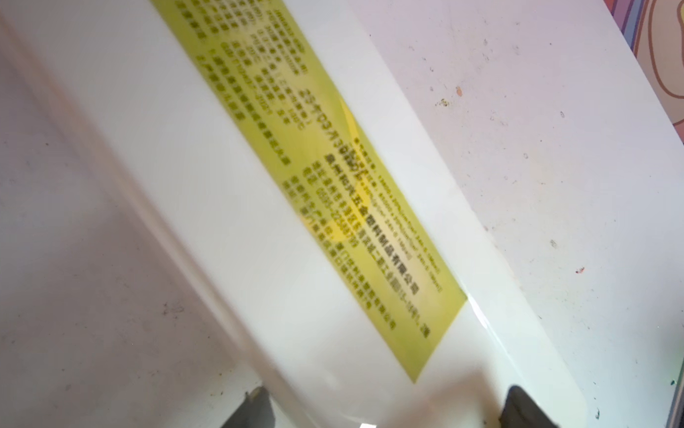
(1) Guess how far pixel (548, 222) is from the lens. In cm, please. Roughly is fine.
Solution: 25 centimeters
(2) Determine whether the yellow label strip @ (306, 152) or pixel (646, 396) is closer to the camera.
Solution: the yellow label strip @ (306, 152)
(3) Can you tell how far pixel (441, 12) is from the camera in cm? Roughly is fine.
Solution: 25 centimeters
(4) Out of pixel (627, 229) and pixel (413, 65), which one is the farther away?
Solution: pixel (627, 229)
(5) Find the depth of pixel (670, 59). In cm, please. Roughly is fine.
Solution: 39 centimeters
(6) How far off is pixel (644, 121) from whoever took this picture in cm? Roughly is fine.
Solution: 35 centimeters
